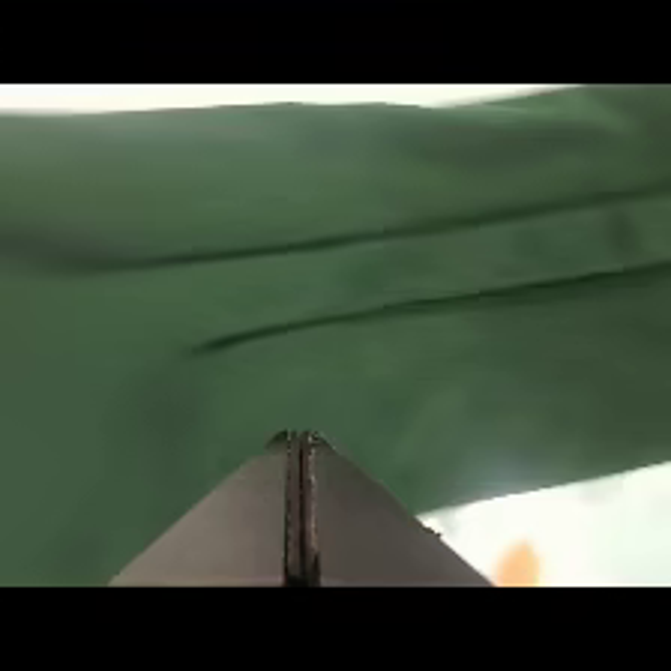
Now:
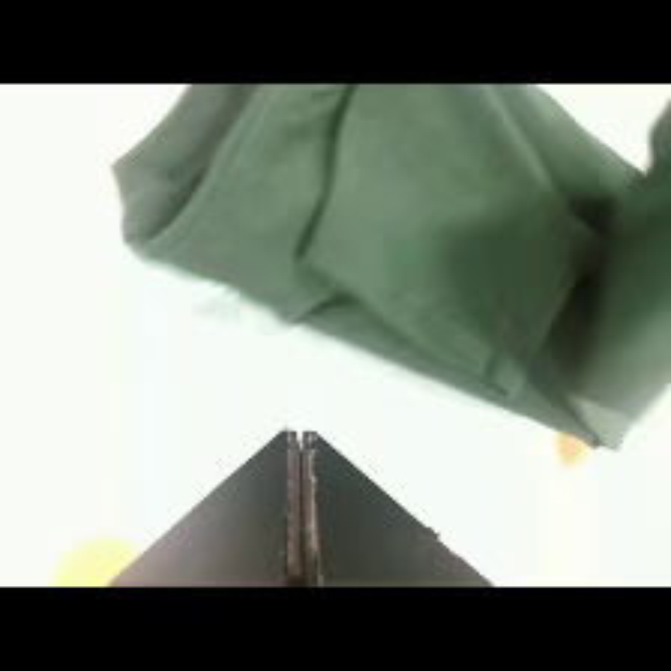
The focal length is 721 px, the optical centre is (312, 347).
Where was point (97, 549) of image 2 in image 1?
out of view
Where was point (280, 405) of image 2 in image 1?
out of view
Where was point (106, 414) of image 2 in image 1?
out of view
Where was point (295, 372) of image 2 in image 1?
out of view
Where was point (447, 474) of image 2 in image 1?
out of view
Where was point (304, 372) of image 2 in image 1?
out of view
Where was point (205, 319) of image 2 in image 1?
out of view
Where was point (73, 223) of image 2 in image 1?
out of view
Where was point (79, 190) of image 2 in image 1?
out of view
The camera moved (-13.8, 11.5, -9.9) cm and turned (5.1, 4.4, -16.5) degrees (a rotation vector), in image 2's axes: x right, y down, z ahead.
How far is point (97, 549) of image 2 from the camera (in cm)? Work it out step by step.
Match in image 1: out of view, so can't triangulate
Depth by eye ~ 28.4 cm
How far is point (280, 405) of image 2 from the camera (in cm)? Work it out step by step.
Match in image 1: out of view, so can't triangulate
Depth by eye ~ 32.9 cm
